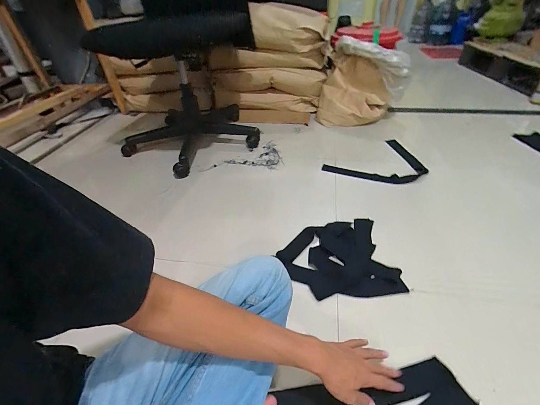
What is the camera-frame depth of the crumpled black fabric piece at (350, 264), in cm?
69.1
